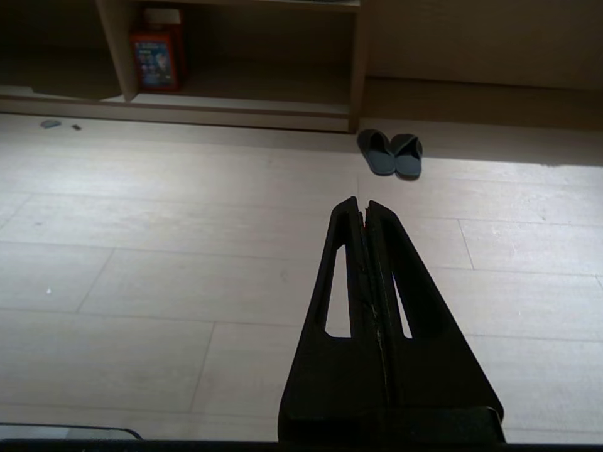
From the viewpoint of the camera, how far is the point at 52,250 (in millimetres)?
1032

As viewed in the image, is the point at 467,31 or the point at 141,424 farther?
the point at 467,31

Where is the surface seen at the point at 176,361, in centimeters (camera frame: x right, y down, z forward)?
(-24.3, 26.4, 81.0)

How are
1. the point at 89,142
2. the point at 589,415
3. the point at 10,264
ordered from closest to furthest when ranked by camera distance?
the point at 589,415, the point at 10,264, the point at 89,142

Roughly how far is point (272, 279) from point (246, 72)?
1.070m

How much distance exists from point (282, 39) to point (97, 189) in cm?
102.6

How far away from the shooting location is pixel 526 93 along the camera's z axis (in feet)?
5.776

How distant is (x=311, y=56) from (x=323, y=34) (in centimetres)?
10.7

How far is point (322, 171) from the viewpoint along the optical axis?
1.297m

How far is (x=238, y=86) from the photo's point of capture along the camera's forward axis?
1.592 metres

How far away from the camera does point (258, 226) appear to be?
110.5 cm

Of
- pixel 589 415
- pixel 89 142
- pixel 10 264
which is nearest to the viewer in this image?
pixel 589 415

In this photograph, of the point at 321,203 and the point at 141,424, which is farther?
the point at 321,203

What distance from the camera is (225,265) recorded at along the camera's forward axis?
3.266 ft

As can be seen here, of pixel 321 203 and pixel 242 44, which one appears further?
pixel 242 44

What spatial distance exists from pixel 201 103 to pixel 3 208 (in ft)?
2.229

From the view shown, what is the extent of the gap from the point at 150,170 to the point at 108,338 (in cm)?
60.5

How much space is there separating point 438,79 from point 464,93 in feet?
0.500

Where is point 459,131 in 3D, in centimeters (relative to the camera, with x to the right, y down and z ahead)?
(59.9, -35.9, 149.3)

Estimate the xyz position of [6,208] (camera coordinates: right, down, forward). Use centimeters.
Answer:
(-79.9, -4.7, 115.6)

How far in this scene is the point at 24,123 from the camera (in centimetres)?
150.0

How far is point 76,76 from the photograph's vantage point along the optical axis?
1635 millimetres

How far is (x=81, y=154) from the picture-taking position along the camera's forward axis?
1.358 metres
